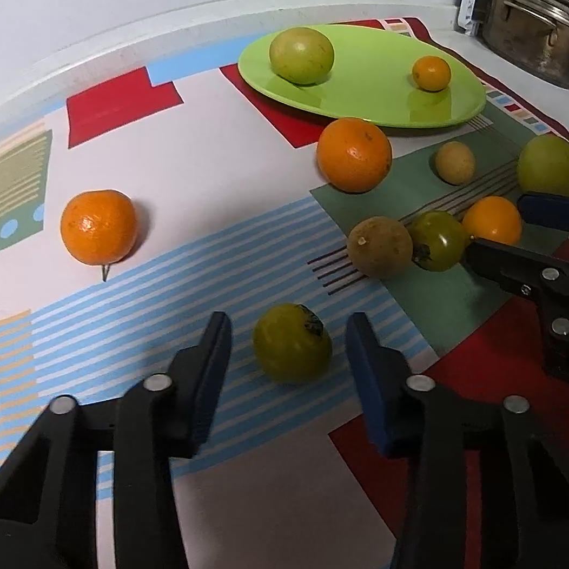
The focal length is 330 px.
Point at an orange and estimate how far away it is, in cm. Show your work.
Pixel: (353, 152)
Edge pixels: (316, 155), (391, 155)
Size in the image = 391 - 316 = 75 px
True size ≈ 3.9 cm
Distance = focal length * true size / size in the image = 330 * 3.9 / 75 = 17.2 cm
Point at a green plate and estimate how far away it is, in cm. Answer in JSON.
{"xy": [368, 84], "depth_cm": 25.8}
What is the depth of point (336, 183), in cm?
16.9
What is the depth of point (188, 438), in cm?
6.2
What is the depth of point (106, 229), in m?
0.132
